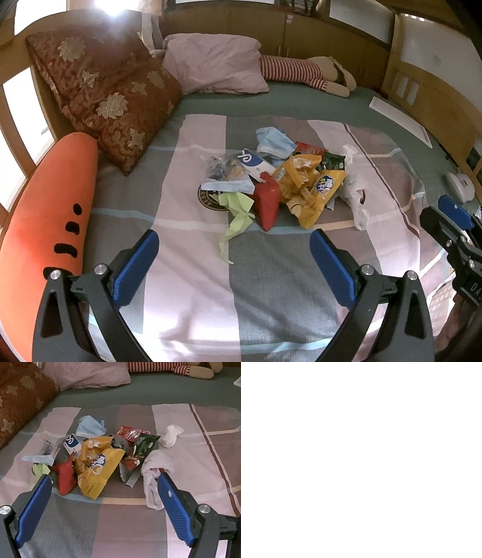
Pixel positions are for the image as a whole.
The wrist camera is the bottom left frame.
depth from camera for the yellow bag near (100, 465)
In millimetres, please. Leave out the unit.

289

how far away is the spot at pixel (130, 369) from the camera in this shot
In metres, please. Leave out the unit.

0.893

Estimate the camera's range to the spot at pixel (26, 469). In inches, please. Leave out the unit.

15.5

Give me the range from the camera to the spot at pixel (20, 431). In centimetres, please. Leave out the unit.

53.1

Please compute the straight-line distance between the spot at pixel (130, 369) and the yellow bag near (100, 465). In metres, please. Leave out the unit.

0.821

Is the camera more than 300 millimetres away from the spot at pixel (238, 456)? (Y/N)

Y

